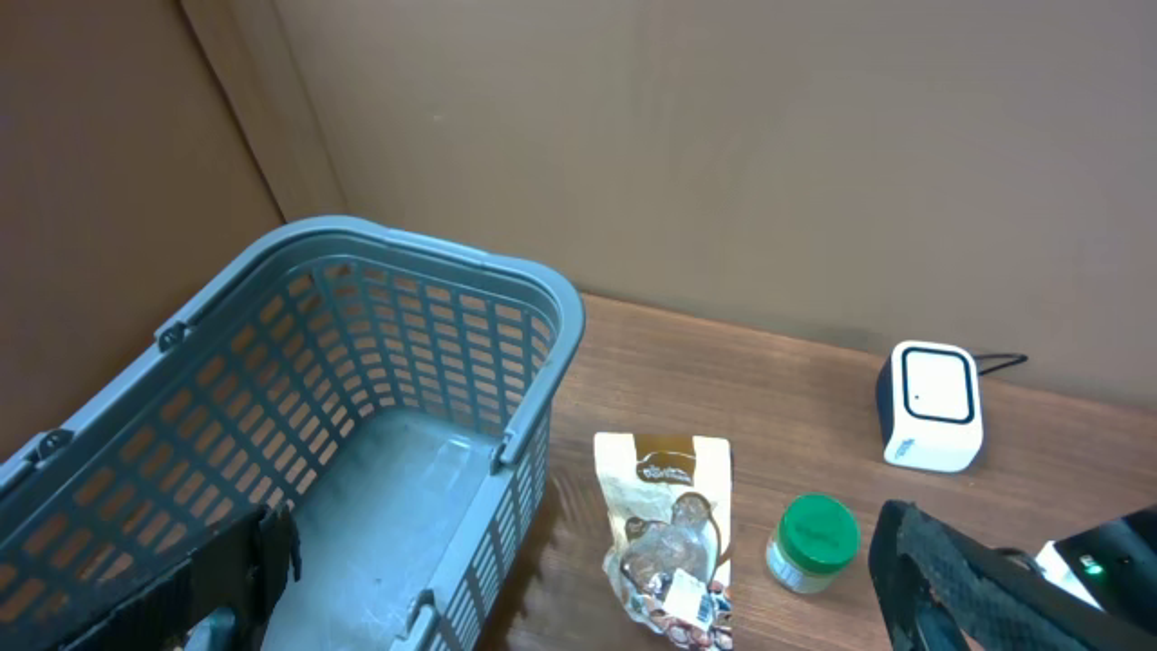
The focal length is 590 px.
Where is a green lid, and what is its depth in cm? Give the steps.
Position in the image: (818, 525)
Endpoints: (802, 569), (836, 501)
Apparent size = √((836 - 802)² + (569 - 501)²) = 76 px
Real size ≈ 7.0 cm
Depth = focal length · real size / apparent size = 590 · 7.0 / 76 = 54.3 cm
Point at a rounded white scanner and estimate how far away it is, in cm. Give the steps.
Position in the image: (926, 386)
Endpoints: (930, 342), (930, 469)
Apparent size = 469 - 342 = 127 px
Real size ≈ 14.0 cm
Depth = focal length · real size / apparent size = 590 · 14.0 / 127 = 65.0 cm
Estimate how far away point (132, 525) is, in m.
0.444
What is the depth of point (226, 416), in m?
0.495
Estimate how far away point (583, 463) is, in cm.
67.3
